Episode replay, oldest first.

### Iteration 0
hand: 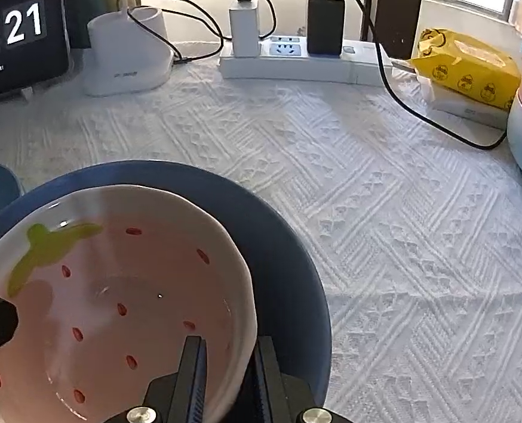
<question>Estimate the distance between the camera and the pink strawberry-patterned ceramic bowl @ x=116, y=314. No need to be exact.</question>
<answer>Approximately 6 inches.</answer>
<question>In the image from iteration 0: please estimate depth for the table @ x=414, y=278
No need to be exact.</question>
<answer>Approximately 8 inches.</answer>
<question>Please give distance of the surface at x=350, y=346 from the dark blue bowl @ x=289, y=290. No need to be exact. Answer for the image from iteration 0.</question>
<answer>Approximately 3 inches.</answer>

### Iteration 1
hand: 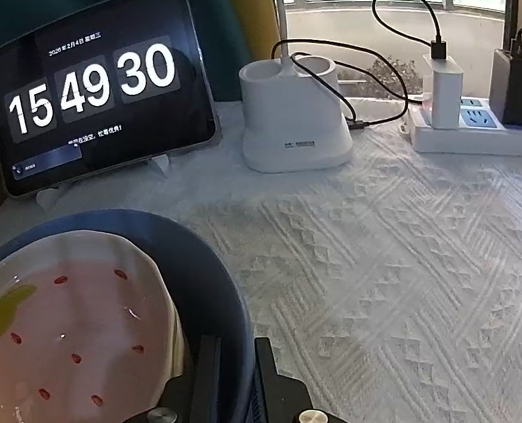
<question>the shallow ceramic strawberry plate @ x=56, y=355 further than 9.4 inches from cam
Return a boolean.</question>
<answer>False</answer>
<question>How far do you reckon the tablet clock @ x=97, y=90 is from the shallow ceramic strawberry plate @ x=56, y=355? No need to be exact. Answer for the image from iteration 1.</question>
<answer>Approximately 10 inches.</answer>
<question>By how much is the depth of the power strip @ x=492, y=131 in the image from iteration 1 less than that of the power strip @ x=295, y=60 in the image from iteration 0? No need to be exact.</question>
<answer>3 inches.</answer>

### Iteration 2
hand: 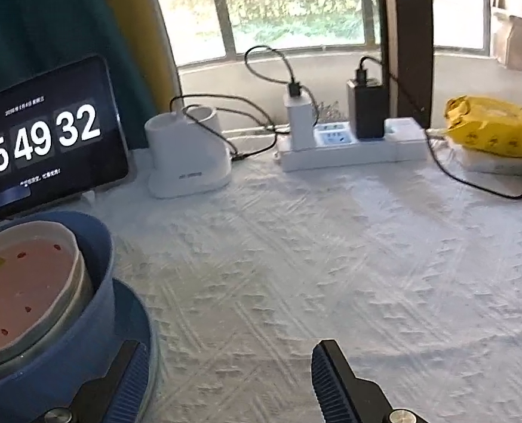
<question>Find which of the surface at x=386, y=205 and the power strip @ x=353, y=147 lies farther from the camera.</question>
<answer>The power strip @ x=353, y=147.</answer>
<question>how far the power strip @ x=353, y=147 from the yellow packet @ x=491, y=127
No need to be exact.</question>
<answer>Approximately 7 inches.</answer>
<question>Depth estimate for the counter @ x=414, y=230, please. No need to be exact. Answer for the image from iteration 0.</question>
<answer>Approximately 9 inches.</answer>
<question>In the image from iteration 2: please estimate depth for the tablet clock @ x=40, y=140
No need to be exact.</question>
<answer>Approximately 16 inches.</answer>
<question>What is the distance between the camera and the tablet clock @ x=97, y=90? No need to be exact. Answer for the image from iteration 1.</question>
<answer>Approximately 13 inches.</answer>
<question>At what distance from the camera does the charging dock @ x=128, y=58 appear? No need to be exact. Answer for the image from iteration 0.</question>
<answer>Approximately 15 inches.</answer>
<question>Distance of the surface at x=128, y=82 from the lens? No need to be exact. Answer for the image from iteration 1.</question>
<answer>Approximately 13 inches.</answer>
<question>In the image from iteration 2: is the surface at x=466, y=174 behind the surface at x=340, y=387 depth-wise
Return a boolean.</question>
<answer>True</answer>
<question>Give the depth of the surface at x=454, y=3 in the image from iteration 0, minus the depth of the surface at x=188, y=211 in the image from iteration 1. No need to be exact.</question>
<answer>50 inches.</answer>
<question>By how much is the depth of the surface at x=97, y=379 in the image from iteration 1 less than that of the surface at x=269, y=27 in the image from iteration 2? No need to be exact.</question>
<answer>63 inches.</answer>
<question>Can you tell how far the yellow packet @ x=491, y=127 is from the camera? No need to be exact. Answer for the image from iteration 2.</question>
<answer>Approximately 14 inches.</answer>
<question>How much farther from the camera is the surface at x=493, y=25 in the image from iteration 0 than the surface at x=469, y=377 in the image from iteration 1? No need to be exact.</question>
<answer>53 inches.</answer>
